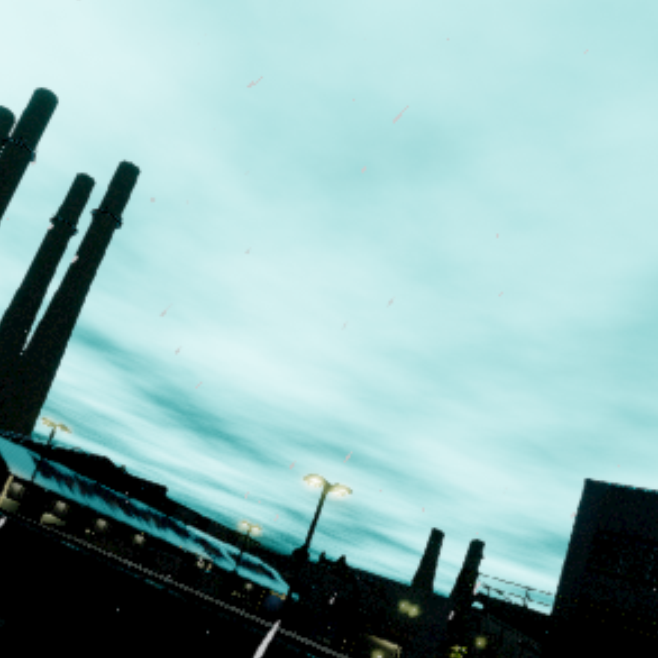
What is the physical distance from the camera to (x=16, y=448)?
182ft

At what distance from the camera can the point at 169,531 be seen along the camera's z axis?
214ft

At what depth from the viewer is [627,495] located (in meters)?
36.7

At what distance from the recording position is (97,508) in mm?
56261

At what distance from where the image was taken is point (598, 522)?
120 ft

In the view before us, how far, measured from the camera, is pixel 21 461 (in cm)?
5325

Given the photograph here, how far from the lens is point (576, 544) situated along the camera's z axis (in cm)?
3635

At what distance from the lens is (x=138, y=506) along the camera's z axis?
65116 mm

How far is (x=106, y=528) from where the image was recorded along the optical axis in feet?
209
